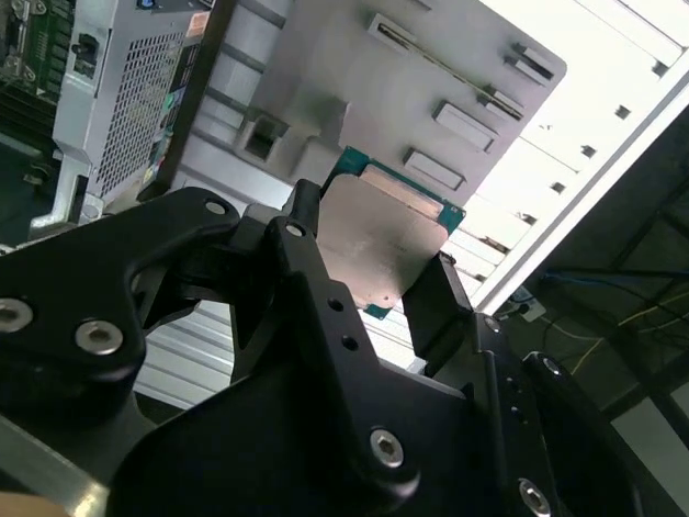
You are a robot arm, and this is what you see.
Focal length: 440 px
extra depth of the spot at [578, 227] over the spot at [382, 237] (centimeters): 116.3
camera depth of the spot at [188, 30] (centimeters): 30.3
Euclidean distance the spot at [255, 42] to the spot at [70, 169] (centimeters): 18.4
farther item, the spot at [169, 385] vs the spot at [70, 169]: spot at [169, 385]
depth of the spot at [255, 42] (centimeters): 35.5
